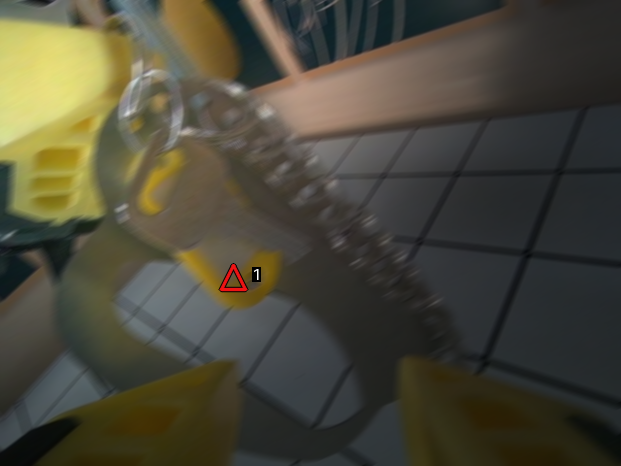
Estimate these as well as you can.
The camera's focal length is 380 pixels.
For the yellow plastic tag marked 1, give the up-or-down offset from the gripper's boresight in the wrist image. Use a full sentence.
On the wrist cam picture, the yellow plastic tag marked 1 is away from where the fingers aim, vertically, by 1.9 cm up.
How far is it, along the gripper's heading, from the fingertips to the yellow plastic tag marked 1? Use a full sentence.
The fingertips would come level with the yellow plastic tag marked 1 after a forward move of 1.6 cm.
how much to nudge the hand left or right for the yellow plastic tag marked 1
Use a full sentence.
With respect to the gripper tips, the lateral displacement of the yellow plastic tag marked 1 is 2.2 cm left.
